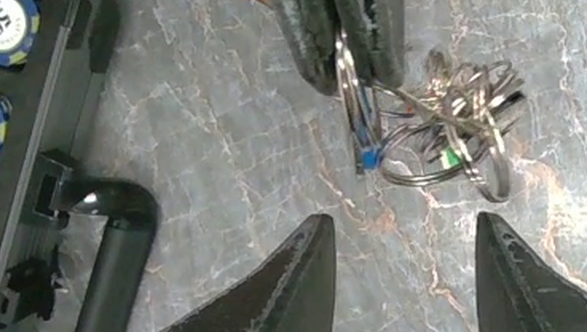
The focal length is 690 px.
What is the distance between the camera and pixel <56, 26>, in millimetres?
340 millimetres
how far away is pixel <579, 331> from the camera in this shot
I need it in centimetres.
8.1 centimetres
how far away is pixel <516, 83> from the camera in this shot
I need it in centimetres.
33.9 centimetres
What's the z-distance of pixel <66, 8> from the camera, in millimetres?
337 millimetres
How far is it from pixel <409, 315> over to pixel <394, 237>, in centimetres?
4.5 centimetres
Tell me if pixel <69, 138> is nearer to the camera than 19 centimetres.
No
